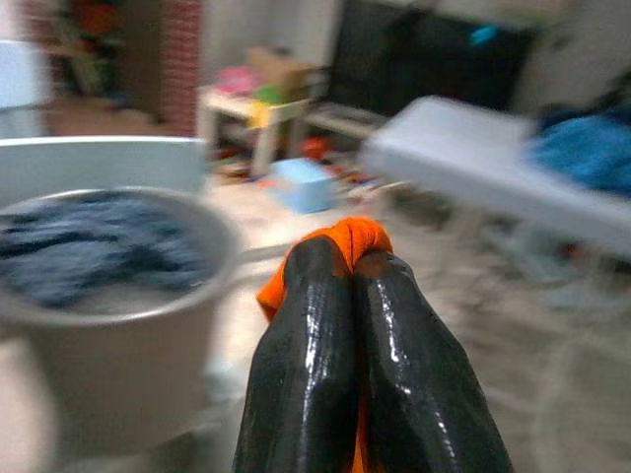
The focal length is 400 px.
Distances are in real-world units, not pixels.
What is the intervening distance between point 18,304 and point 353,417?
476 millimetres

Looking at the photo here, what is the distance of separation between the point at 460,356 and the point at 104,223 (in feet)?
1.85

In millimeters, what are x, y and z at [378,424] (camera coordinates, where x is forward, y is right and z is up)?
(61, 9, -29)

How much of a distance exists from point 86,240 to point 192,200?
23.3cm

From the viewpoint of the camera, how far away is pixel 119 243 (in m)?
0.50

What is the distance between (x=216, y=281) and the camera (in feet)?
1.62

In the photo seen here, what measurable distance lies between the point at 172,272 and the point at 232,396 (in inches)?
11.92

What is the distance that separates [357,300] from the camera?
0.252 ft

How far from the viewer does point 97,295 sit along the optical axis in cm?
45.4

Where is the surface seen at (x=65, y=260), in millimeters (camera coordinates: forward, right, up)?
(462, -292, -30)

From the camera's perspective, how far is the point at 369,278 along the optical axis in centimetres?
7.8

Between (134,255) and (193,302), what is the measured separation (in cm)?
11.4

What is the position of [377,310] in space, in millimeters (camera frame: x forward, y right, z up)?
(70, 10, -13)

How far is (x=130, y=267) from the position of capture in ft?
1.64

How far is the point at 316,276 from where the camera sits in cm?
7.5

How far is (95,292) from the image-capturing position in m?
0.45

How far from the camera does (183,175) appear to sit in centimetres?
79.4

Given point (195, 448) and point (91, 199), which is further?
point (195, 448)

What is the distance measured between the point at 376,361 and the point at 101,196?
0.68m
